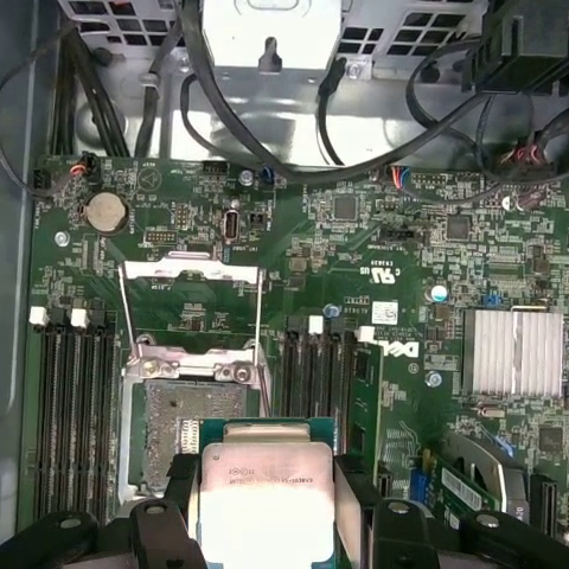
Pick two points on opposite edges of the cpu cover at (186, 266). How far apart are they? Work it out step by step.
Actual size ≈ 6.8 cm
Endpoints: (124, 264), (257, 270)
Size in pixels = √((257 - 124)² + (270 - 264)²) = 133 px
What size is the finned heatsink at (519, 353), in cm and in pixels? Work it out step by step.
Actual size ≈ 4.7 cm
Endpoints: (465, 353), (562, 353)
Size in pixels = 562 - 465 = 97 px
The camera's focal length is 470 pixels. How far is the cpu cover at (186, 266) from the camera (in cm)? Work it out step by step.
Distance = focal length × actual size / size in pixels = 470 × 6.8 / 133 = 24.0 cm
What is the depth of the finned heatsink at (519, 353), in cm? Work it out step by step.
Distance = focal length × actual size / size in pixels = 470 × 4.7 / 97 = 22.8 cm
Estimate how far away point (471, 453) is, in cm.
19.5
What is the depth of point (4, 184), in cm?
22.1
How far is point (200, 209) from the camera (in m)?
0.244
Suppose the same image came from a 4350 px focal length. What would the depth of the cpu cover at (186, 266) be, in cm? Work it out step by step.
Distance = focal length × actual size / size in pixels = 4350 × 6.8 / 133 = 222.4 cm
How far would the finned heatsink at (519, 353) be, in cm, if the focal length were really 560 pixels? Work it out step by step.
Distance = focal length × actual size / size in pixels = 560 × 4.7 / 97 = 27.1 cm
